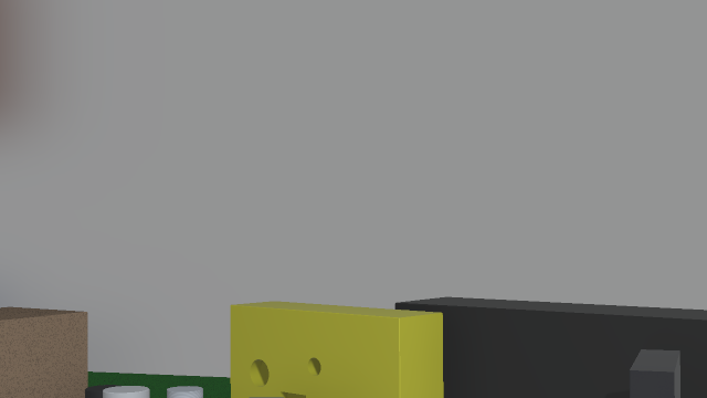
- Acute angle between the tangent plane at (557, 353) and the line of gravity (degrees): 0
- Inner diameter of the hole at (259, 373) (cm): 2.1
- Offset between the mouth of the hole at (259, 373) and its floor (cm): 1.1
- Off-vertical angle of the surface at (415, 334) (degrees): 0
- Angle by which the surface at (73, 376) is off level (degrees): 90
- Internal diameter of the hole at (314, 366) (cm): 1.3
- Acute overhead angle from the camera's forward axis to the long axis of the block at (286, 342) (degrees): 48
